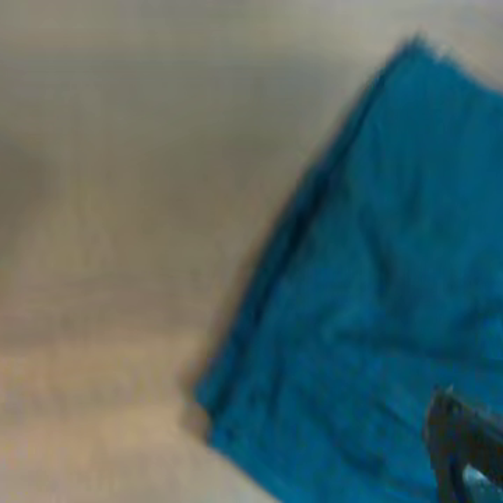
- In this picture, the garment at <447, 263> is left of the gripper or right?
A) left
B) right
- B
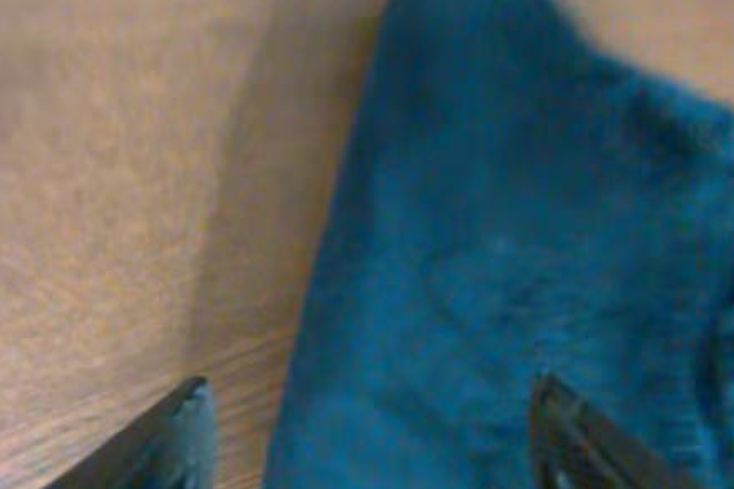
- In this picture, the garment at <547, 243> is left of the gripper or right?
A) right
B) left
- A
